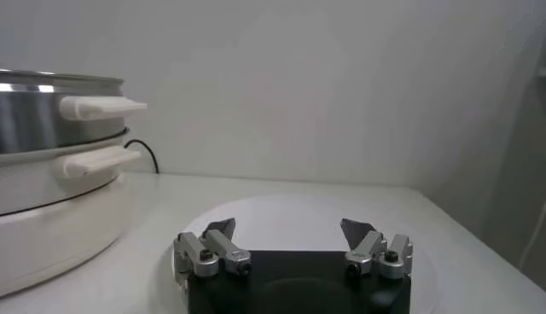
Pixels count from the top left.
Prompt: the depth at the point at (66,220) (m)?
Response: Depth: 0.303 m.

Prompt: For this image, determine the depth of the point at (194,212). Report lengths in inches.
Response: 19.3 in, roughly.

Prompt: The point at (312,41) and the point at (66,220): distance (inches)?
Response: It comes to 21.1 in.

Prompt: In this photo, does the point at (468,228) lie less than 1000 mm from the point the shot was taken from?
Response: yep

